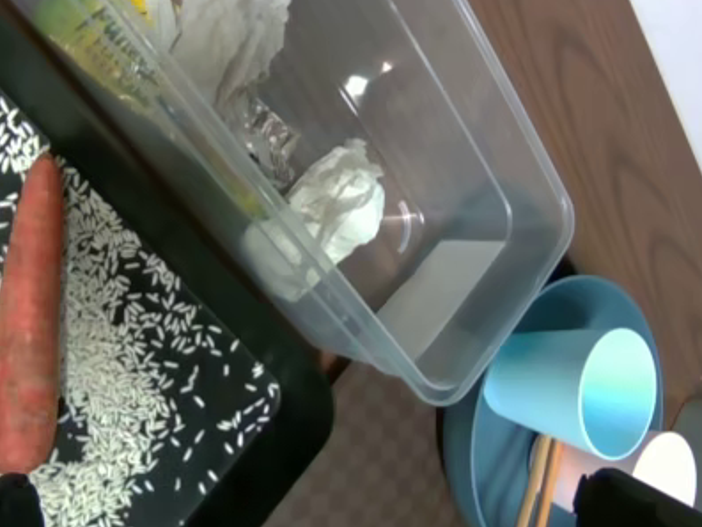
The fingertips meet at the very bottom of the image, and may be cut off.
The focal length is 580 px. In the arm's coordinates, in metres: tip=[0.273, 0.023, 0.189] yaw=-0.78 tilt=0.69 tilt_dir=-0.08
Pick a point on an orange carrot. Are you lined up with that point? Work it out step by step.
Orange carrot: at (20, 410)
Going straight down, the gripper lands at: (74, 357)
Gap right in the picture ≈ -0.025 m
Gap up in the picture ≈ -0.016 m
Picture right, in the arm's axes = (cos(yaw), sin(yaw)) = (cos(-0.78), sin(-0.78)) = (0.711, -0.703)
Picture up, in the arm's axes = (-sin(yaw), cos(yaw)) = (0.703, 0.711)
Move = gap right × picture right + gap up × picture up = -0.025 × (0.711, -0.703) + (-0.016) × (0.703, 0.711) = (-0.029, 0.006) m
Target = tip + move = (0.273, 0.023) + (-0.029, 0.006) = (0.244, 0.029) m
Length of the move = √((-0.029)² + 0.006²) = 0.030 m
Lined up (within 0.02 m)? 0.030 ≥ 0.02, so no
